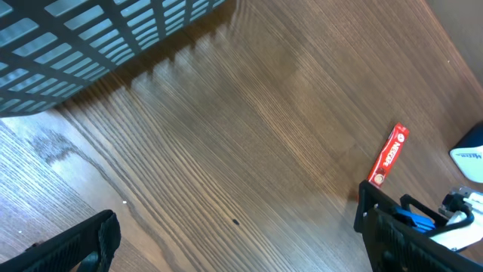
### Would you say the sachet at [389, 154] is less than 20cm from the gripper's fingertips? Reply YES or NO.
NO

